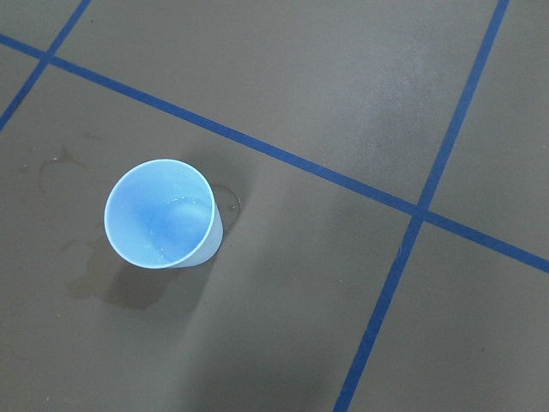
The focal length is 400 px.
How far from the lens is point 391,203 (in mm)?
345

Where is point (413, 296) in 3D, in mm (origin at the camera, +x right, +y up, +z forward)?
(114, -75, 323)

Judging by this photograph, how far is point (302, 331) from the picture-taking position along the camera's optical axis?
0.320 metres

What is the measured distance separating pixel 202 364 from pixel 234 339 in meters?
0.032

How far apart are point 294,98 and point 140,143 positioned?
15.2cm

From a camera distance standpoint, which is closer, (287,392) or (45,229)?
(287,392)

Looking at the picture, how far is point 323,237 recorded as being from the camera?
340 mm

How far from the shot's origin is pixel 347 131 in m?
0.365

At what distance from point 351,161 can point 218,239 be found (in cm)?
13.7

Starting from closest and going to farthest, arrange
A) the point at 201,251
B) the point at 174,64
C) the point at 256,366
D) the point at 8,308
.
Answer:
the point at 201,251 < the point at 256,366 < the point at 8,308 < the point at 174,64

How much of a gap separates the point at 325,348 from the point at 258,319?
0.191 feet

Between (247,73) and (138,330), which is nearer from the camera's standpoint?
(138,330)

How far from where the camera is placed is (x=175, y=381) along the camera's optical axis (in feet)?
1.034

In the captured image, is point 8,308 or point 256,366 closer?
point 256,366

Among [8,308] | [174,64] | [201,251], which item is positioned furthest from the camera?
[174,64]

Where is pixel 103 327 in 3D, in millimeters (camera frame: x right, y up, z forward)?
(-143, -102, 329)

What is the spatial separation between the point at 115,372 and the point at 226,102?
255 mm

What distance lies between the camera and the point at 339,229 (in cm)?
34.1

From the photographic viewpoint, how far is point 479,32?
386 mm

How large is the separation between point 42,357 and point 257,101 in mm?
290

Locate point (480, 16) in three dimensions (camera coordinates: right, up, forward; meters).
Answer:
(0.204, 0.186, 0.390)

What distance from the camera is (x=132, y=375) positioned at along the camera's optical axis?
0.318 meters

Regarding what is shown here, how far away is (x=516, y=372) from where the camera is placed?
0.997 ft
